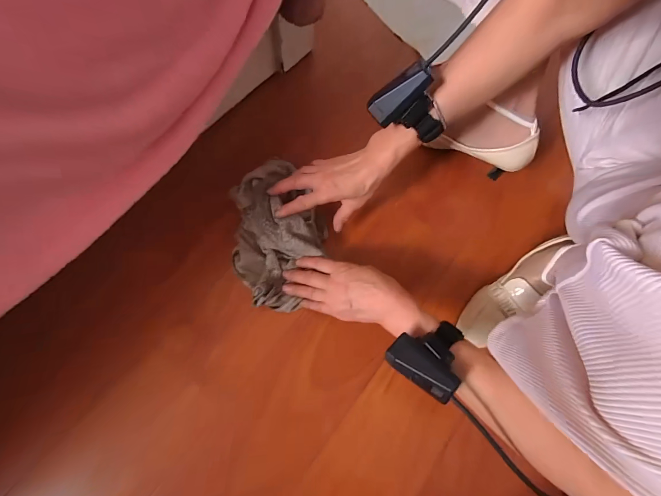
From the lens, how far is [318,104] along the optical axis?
576 mm

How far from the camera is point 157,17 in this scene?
23.5 centimetres

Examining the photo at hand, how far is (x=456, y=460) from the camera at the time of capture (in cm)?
38.5

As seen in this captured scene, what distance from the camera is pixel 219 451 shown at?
38.3 cm

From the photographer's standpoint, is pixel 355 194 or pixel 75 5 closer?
pixel 75 5

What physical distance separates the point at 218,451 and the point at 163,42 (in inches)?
18.10

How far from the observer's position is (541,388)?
20.1 centimetres

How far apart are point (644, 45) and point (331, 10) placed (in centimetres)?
50.7

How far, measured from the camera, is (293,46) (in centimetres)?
54.4

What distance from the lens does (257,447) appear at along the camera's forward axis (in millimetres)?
388

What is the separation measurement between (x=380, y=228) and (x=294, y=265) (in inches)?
6.06

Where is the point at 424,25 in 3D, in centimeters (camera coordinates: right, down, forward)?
(23.2, -55.0, 72.7)

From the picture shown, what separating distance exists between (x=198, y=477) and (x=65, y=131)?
16.02 inches

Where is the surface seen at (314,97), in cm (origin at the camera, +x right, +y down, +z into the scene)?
(-3.1, -29.3, 57.2)

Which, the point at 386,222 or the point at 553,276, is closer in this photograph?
the point at 553,276

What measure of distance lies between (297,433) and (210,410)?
12.1 cm

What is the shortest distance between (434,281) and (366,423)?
228 mm

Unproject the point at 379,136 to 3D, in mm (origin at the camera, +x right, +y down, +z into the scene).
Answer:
(63, -143, 376)

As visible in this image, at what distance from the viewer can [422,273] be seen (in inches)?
18.26

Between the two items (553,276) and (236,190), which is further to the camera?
(236,190)

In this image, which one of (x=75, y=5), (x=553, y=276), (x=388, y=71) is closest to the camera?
(x=75, y=5)

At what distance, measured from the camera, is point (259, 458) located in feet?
1.26

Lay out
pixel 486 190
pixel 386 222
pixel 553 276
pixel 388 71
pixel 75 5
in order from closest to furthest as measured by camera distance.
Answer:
pixel 75 5
pixel 553 276
pixel 386 222
pixel 486 190
pixel 388 71
